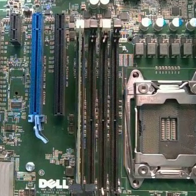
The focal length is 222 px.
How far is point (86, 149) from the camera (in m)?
0.194
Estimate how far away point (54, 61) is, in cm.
19.8
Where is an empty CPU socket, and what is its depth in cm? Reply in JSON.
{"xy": [170, 128], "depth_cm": 19.2}
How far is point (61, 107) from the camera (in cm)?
19.3
